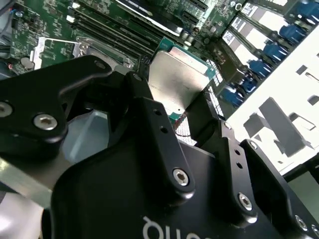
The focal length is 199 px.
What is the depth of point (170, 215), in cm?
6.3
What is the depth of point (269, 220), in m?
0.08
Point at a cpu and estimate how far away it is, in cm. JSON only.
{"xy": [180, 74], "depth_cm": 14.4}
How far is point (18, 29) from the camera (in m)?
0.30
